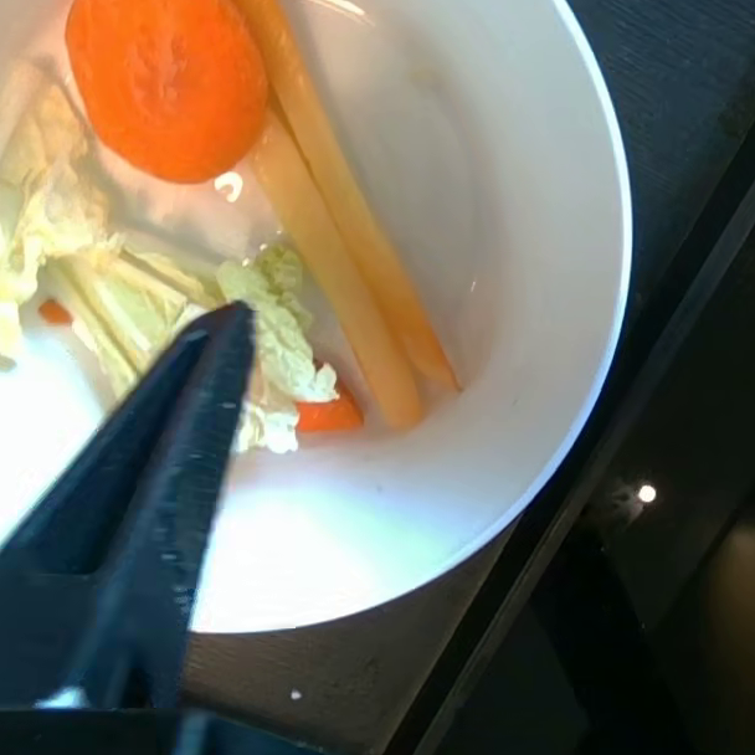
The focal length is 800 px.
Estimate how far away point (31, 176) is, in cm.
14.5
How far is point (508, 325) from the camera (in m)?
0.149
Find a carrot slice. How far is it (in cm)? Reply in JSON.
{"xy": [275, 157], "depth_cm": 14.7}
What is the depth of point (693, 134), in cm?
15.7
